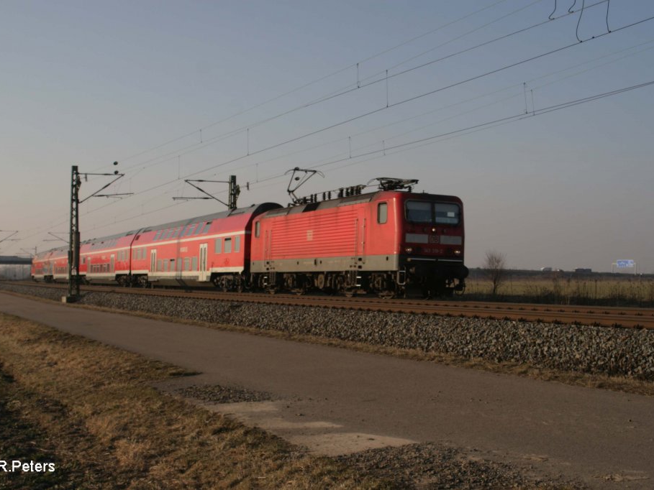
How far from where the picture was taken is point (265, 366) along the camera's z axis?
1252cm

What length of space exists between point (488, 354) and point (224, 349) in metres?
5.50

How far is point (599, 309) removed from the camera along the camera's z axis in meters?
17.4

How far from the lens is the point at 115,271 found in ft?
175

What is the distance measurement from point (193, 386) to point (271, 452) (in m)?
4.12

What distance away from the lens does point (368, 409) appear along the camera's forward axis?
28.5 feet

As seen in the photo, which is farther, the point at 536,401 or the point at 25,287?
the point at 25,287

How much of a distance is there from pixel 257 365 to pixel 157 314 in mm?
15422

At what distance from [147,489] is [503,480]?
333 cm

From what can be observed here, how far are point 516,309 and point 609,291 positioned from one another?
11666 mm

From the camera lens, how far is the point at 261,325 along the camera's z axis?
20318 mm

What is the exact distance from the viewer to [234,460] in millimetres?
6983

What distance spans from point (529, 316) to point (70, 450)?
924 centimetres

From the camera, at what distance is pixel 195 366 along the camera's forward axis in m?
12.9

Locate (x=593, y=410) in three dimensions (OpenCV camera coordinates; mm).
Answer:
(3104, 1934, 8272)

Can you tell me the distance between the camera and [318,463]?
6.38m

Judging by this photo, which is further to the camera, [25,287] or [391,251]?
[25,287]

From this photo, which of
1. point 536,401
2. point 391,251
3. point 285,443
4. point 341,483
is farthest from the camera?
point 391,251

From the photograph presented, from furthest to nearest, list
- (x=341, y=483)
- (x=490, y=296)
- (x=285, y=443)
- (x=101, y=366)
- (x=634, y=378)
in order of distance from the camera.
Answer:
1. (x=490, y=296)
2. (x=101, y=366)
3. (x=634, y=378)
4. (x=285, y=443)
5. (x=341, y=483)

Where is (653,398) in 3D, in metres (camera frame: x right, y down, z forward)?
(4.08, 1.92, 8.86)

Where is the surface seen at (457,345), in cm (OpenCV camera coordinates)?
(251, 194, 1372)

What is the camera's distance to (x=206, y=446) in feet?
25.0
